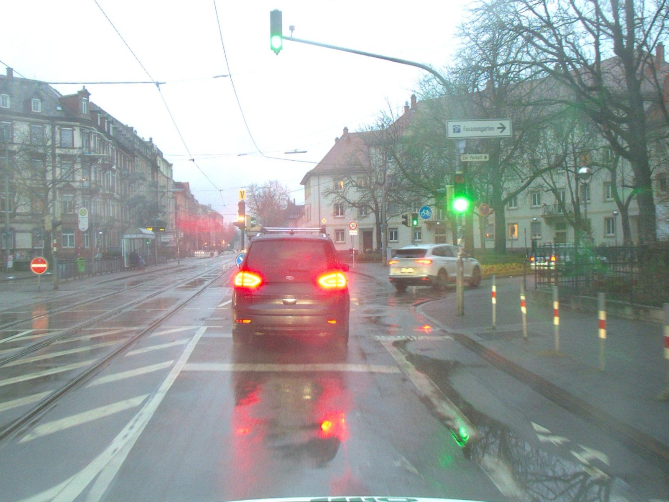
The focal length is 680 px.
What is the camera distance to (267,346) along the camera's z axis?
375 inches

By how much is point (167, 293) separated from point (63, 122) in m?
57.6

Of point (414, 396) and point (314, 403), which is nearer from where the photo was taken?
point (414, 396)

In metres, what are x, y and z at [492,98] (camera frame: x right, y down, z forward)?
(5.21, -4.79, 22.24)

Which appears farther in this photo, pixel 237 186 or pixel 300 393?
pixel 237 186

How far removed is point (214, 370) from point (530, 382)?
4175 millimetres

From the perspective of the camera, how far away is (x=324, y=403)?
9.58 meters

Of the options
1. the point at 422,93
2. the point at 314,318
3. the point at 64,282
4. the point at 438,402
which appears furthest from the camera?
the point at 64,282

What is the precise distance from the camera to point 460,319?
1471 cm

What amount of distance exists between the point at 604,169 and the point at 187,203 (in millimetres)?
45170

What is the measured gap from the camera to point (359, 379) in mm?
8179

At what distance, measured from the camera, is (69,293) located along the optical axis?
26.5 m

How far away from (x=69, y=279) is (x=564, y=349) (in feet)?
71.6

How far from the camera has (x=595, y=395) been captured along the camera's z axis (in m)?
6.87

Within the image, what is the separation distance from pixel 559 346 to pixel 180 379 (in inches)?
202

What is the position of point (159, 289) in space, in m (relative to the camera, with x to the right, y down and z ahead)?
(-6.89, 1.43, 26.49)

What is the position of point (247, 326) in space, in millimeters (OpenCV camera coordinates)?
(-1240, 1031, 9641)

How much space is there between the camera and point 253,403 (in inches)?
375

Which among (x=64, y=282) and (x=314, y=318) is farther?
(x=64, y=282)

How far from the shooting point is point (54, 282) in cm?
2646

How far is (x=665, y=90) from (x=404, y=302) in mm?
24894

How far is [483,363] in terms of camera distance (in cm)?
907

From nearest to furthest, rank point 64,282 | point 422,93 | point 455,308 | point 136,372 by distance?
point 136,372
point 422,93
point 455,308
point 64,282
